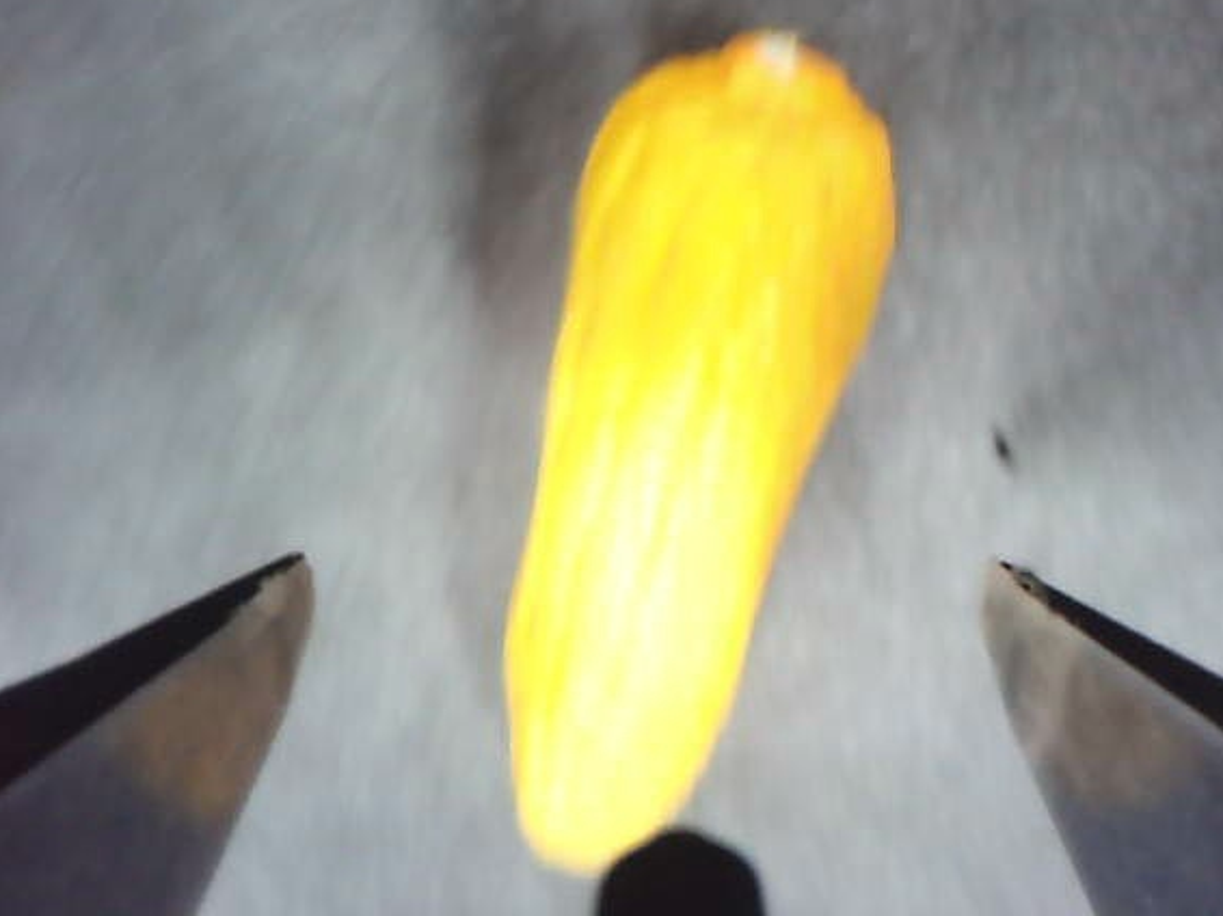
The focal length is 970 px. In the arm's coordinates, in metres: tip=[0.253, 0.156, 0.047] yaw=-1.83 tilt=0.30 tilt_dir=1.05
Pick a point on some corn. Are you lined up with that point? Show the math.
Corn: pixel (694, 441)
Going straight down, the gripper lands at: (666, 582)
Offset right in the picture ≈ 0.004 m
Offset up in the picture ≈ 0.022 m
Picture right, in the arm's axes = (cos(yaw), sin(yaw)) = (cos(-1.83), sin(-1.83)) = (-0.256, -0.967)
Picture up, in the arm's axes = (-sin(yaw), cos(yaw)) = (0.967, -0.256)
Move = offset right × picture right + offset up × picture up = 0.004 × (-0.256, -0.967) + 0.022 × (0.967, -0.256) = (0.020, -0.009) m
Goal = tip + move = (0.253, 0.156) + (0.020, -0.009) = (0.273, 0.147) m
Length of the move = √(0.020² + (-0.009)²) = 0.022 m
Lined up (within 0.02 m)? 0.022 ≥ 0.02, so no
